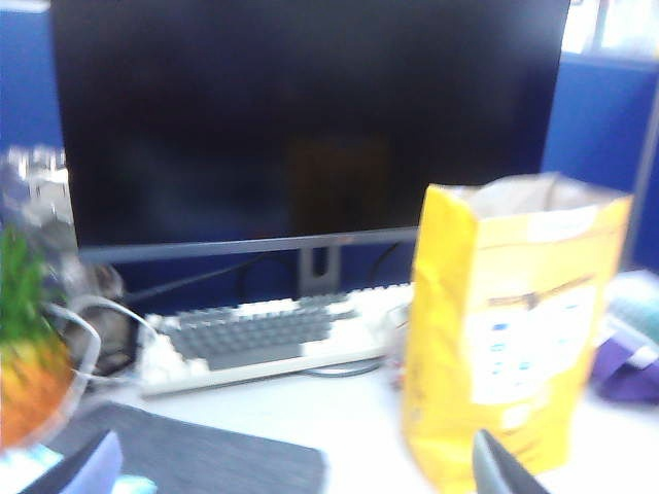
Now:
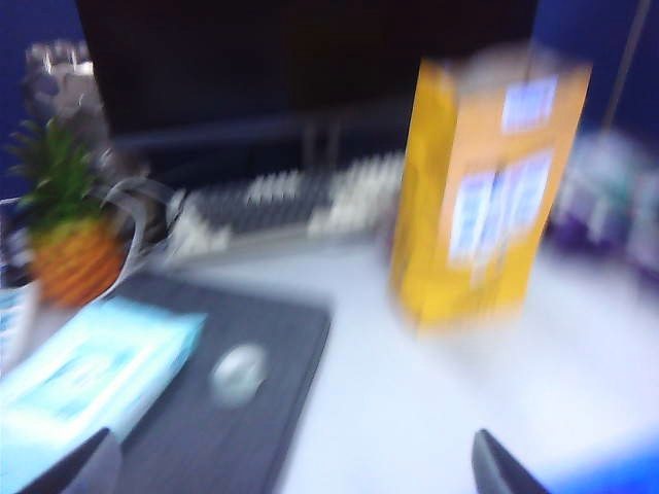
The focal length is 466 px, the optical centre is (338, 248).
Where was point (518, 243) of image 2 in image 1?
[561, 384]
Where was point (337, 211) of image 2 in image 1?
[338, 339]
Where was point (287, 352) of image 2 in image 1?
out of view
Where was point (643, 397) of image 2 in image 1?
out of view
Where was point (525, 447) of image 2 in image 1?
out of view
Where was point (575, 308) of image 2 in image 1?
[639, 468]
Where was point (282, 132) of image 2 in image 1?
[277, 250]
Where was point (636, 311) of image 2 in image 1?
out of view
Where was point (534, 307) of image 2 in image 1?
[588, 467]
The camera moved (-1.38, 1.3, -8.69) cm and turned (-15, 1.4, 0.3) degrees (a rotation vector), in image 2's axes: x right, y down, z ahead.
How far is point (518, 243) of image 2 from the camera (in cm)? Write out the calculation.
Same point in image 1: (561, 384)
Lens distortion: small
Corrected for the turn = (561, 384) rotated by (15, -1.4, -0.3) degrees = (539, 256)
Parallax in x = 539 - 518 = 21 px
Pixels from centre = 539 - 338 = 201 px
Depth = (focal length * move right - pixels from centre * move ahead) / parallax = (466 * (-1.38) - 201 * (-8.69)) / 21 = (-643.08 - (-1746.69)) / 21 = 1103.61 / 21 = 52.6 cm
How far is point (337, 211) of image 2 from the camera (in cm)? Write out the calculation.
Same point in image 1: (338, 339)
Lens distortion: small
Corrected for the turn = (338, 339) rotated by (15, -1.4, -0.3) degrees = (327, 216)
Parallax in x = 327 - 337 = -10 px
Pixels from centre = 327 - 338 = -11 px
Depth = (focal length * move right - pixels from centre * move ahead) / parallax = (466 * (-1.38) - (-11) * (-8.69)) / (-10) = (-643.08 - 95.59) / (-10) = -738.67 / (-10) = 73.9 cm
